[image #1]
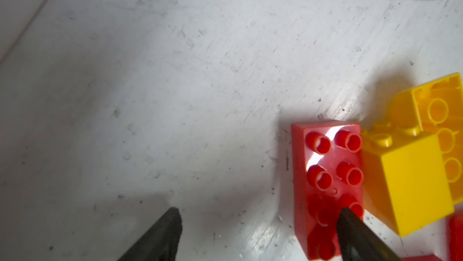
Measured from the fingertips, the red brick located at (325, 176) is 39 mm away.
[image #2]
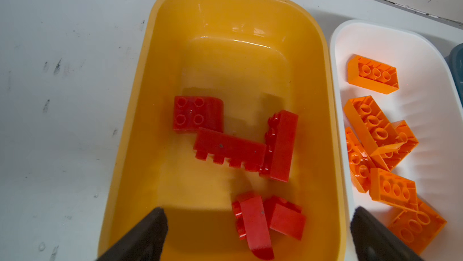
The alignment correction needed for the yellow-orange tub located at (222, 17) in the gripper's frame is 36 mm to the left and 75 mm up.
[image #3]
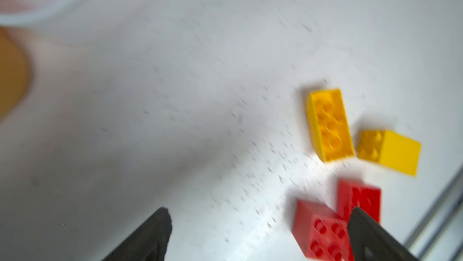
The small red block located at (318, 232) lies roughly 90 mm from the fingertips.
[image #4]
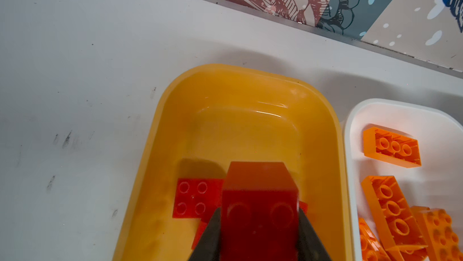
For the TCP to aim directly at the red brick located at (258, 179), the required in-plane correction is 1 mm to the right and 21 mm up.
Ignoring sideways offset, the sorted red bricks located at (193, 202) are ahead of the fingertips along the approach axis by 56 mm.
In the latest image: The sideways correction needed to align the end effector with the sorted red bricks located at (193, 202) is 57 mm to the left.
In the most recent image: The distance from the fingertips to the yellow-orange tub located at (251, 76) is 119 mm.
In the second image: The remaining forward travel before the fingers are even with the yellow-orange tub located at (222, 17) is 166 mm.
